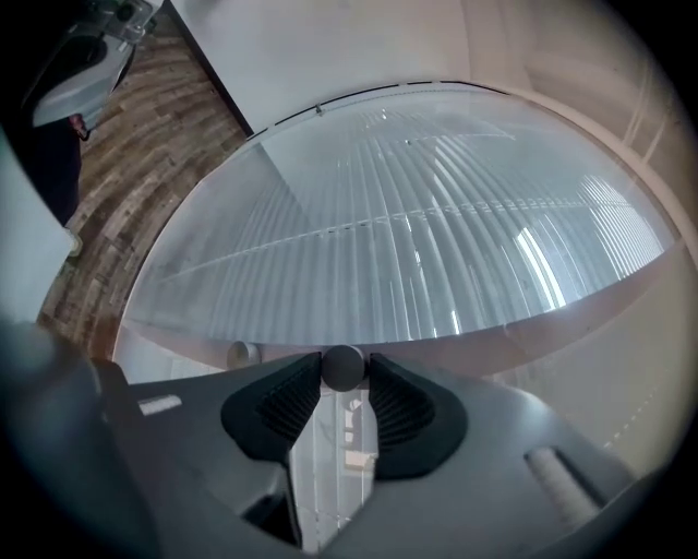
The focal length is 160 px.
(1) What's the distance from my viewpoint to the small round knob near (344, 367) (cm)?
Solution: 11.2
(2) Find the depth of the spot at pixel (423, 206). [cm]
Solution: 21.0
(3) Can you tell how far the spot at pixel (256, 168) is from the camera (cm)?
Solution: 49.6
